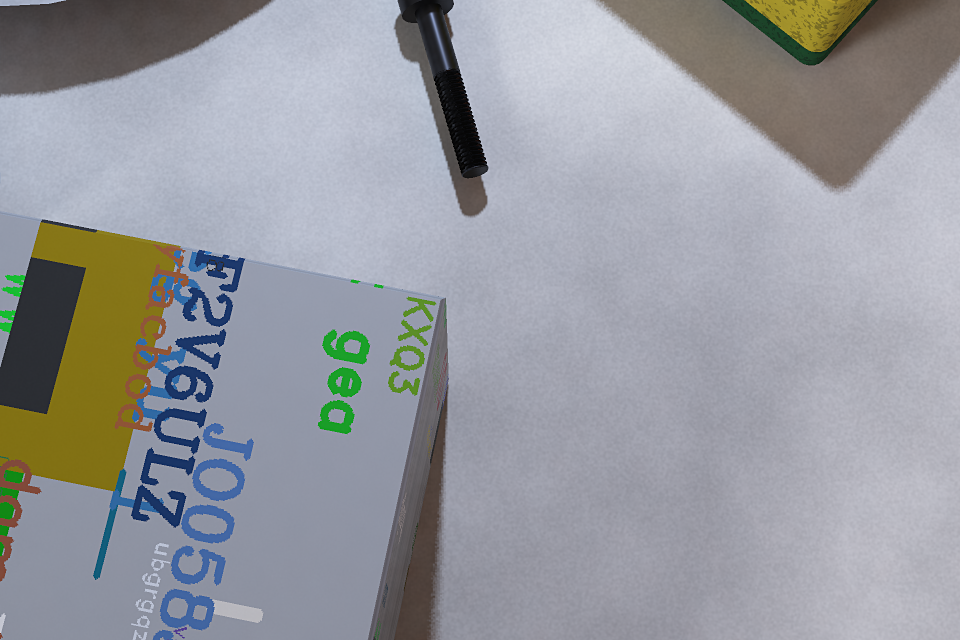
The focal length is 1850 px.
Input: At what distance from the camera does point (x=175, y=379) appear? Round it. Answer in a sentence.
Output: The picture puts point (x=175, y=379) at a depth of 0.31 m.
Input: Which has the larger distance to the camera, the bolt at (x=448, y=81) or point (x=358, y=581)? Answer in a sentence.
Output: Of the bolt at (x=448, y=81) and point (x=358, y=581), the one sitting further away is the bolt at (x=448, y=81).
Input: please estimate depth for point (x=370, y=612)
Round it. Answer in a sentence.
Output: Point (x=370, y=612) sits 0.30 m from the camera.
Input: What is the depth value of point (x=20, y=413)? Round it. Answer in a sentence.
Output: Point (x=20, y=413) is at a depth of 0.31 m.
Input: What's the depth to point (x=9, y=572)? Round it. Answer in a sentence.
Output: Point (x=9, y=572) has a depth from the camera of 0.30 m.
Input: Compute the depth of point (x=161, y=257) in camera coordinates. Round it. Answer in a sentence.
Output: From the viewpoint of this photo, point (x=161, y=257) is 0.32 m away.
